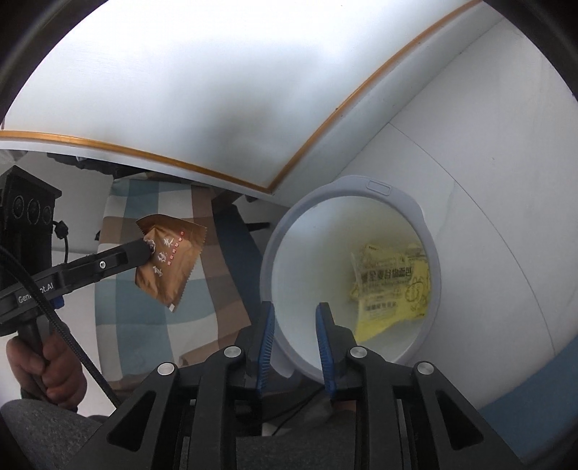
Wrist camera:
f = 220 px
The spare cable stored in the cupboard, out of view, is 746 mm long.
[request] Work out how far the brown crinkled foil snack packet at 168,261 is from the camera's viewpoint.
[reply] 0.131 m
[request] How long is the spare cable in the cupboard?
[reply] 746 mm
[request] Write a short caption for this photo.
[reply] A gripper's view of a rounded bin with a yellow packet inside and a brown packet nearby.
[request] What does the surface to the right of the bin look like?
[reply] It is a smooth, pale surface with thin dark seam lines.
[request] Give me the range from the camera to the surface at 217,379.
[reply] 0.063 m
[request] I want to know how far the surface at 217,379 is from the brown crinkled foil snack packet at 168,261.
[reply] 0.096 m
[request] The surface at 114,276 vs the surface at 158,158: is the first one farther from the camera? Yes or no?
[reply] no
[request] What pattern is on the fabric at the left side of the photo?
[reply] Large checks
